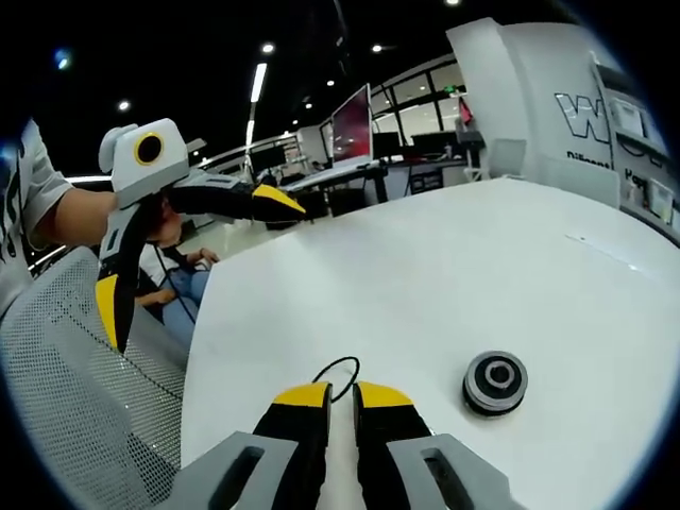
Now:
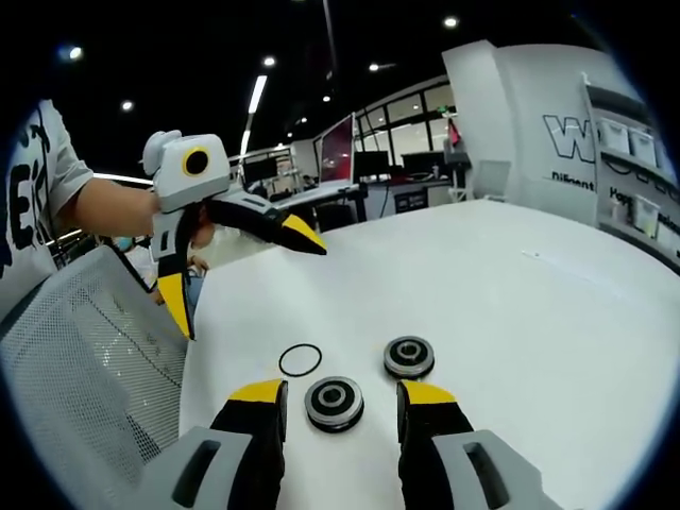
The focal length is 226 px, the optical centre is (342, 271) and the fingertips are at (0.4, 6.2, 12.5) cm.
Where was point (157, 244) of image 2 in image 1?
[106, 245]
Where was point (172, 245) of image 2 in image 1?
[118, 244]
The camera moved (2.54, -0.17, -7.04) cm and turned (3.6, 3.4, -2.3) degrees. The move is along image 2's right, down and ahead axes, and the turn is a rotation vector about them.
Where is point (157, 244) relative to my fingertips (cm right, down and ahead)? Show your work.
Same point in image 1: (106, 245)
Lens distortion: too large to triangulate
Depth ≈ 14.1 cm
Right of the camera ≈ -15.4 cm
Down from the camera ≈ -2.2 cm
Offset = (right, down, depth) − fingertips = (-15.4, -2.2, 14.1) − (0.4, 6.2, 12.5) = (-15.8, -8.4, 1.6) cm
Is that point where the fingertips would close? no
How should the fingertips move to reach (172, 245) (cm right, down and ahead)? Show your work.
Same point in image 1: (118, 244)
Lens distortion: too large to triangulate
Depth ≈ 14.3 cm
Right of the camera ≈ -13.6 cm
Down from the camera ≈ -2.0 cm
Offset = (right, down, depth) − fingertips = (-13.6, -2.0, 14.3) − (0.4, 6.2, 12.5) = (-14.0, -8.2, 1.8) cm
Is that point where the fingertips would close? no
